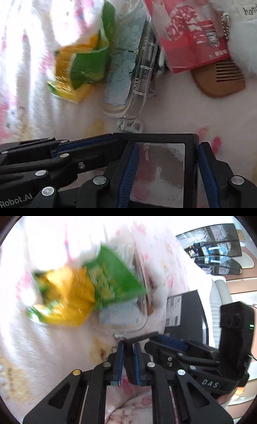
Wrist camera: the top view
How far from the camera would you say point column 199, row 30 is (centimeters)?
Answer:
Roughly 12.4 cm from the viewpoint.
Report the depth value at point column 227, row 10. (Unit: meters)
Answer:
It's 0.105 m away.
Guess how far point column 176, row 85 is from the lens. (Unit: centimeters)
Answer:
14.3 cm.
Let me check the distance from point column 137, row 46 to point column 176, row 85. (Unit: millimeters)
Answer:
Around 46 mm.
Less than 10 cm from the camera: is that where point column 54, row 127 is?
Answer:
no
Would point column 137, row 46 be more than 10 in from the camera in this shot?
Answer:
no
